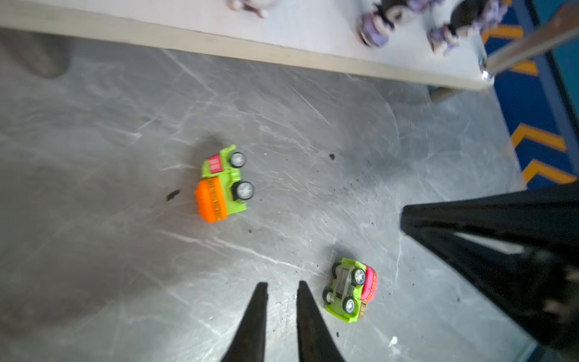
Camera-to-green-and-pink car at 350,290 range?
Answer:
About 172 mm from the camera.
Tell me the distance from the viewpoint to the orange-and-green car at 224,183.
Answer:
Roughly 146 mm from the viewpoint.
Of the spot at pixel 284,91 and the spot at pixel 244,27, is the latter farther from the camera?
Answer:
No.
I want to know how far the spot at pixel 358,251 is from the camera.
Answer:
It's roughly 215 mm from the lens.
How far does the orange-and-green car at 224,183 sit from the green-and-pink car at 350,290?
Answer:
My estimate is 134 mm.
